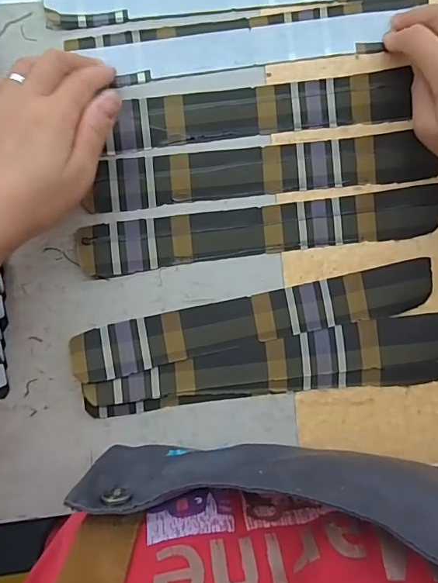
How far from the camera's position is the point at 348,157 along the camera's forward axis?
32.7 cm

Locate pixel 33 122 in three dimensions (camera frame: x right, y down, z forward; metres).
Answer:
(-0.105, -0.096, 0.250)

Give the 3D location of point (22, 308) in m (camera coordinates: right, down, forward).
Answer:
(-0.142, 0.012, 0.324)

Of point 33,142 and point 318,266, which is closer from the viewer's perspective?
point 33,142

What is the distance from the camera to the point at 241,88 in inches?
12.55

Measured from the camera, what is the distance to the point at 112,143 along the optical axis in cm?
31.7

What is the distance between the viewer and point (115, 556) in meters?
0.200

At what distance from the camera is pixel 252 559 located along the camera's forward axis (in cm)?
20.2

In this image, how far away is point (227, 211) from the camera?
1.072 ft

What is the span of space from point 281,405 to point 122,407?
0.116m

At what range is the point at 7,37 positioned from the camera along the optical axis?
0.304 m

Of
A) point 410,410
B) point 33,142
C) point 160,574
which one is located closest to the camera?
point 160,574

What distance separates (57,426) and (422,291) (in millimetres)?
283

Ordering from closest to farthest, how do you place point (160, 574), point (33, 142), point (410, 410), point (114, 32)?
point (160, 574), point (33, 142), point (114, 32), point (410, 410)

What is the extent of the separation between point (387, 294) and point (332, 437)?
11.3 centimetres

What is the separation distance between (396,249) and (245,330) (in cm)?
12.7

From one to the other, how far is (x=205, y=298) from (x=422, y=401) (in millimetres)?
179

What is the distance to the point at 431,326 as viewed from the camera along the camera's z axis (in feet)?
1.077

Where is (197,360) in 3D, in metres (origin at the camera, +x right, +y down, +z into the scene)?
(-0.016, 0.050, 0.330)

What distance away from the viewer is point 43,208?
0.833 feet

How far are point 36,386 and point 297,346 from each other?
0.625ft

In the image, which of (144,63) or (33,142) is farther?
(144,63)

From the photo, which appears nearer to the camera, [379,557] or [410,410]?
[379,557]
